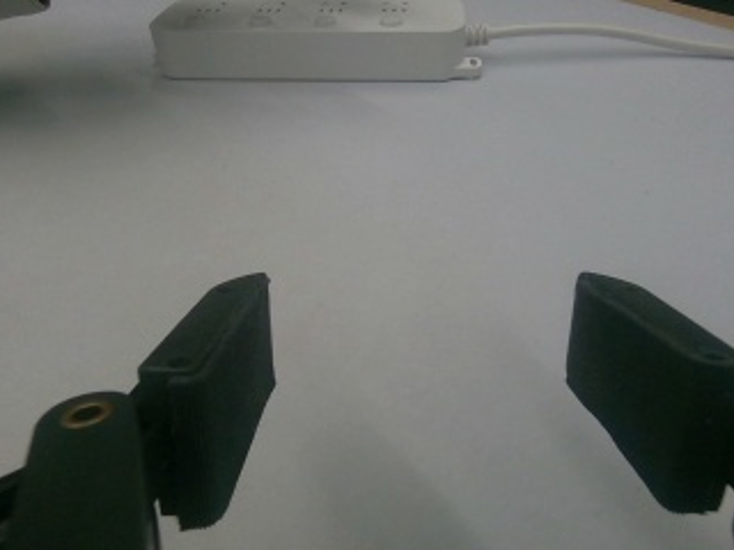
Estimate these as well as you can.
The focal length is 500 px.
**Distance between the spot at (498, 147) and the spot at (363, 118) please
In cm, please. Format: JSON**
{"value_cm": 7.9}

**Tell which is farther away: the spot at (498, 63) or the spot at (498, 147). Format: JSON**
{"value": "spot at (498, 63)"}

**Tell me the distance from the viewpoint to the spot at (251, 344). In cm, please. Format: JSON**
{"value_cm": 8.5}

**In the actual world, the spot at (186, 308) is how far from the spot at (106, 427)? In cm, please. Format: JSON**
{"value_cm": 12.9}

